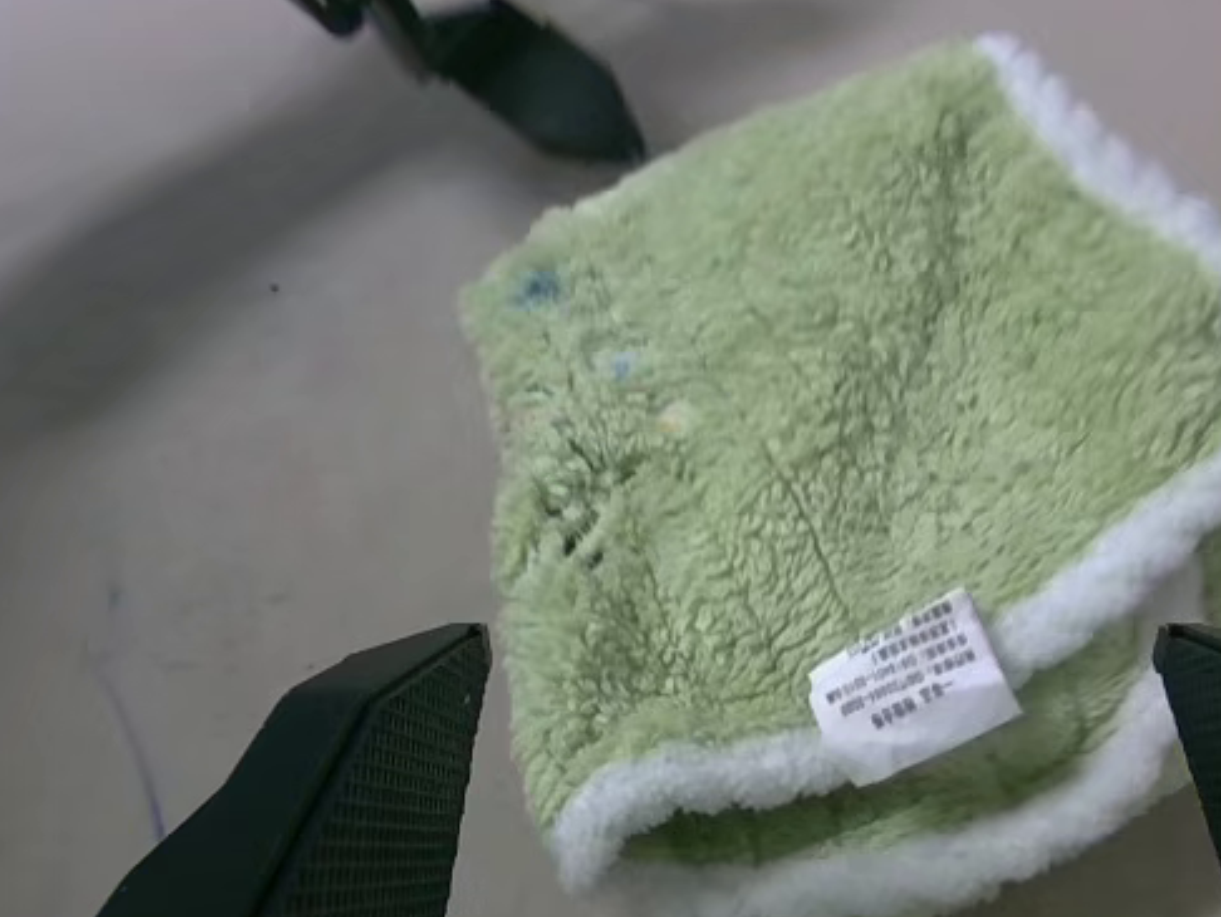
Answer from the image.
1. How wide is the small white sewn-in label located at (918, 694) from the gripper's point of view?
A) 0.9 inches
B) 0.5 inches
A)
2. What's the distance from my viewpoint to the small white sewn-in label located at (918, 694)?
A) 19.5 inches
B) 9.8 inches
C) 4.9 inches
C)
